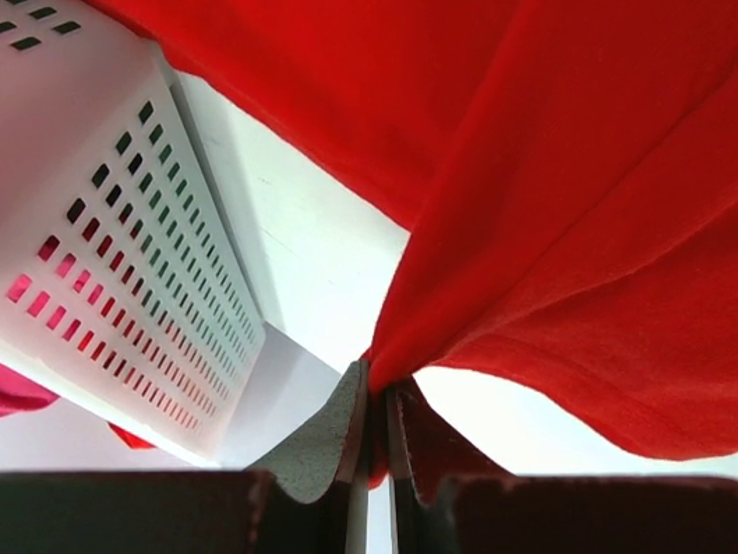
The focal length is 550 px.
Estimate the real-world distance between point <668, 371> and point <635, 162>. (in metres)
0.068 metres
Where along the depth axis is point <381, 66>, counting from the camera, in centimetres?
14.2 centimetres
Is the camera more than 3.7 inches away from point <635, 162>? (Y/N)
Y
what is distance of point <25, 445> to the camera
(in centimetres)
42.1 centimetres
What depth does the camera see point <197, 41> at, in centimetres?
17.1 centimetres
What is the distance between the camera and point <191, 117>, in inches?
8.7 inches
